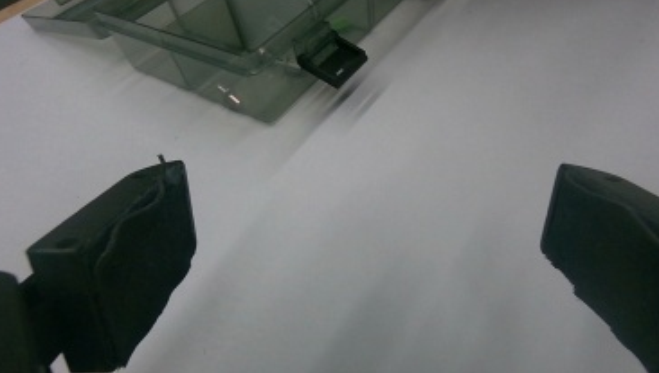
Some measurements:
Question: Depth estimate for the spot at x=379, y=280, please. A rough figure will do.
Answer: 14 cm.

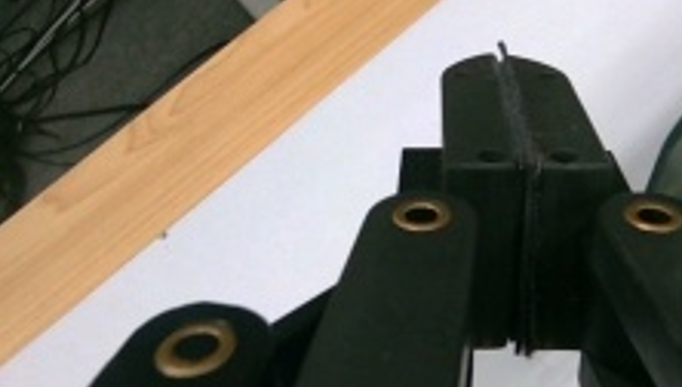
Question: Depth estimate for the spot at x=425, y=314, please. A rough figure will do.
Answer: 6 cm.

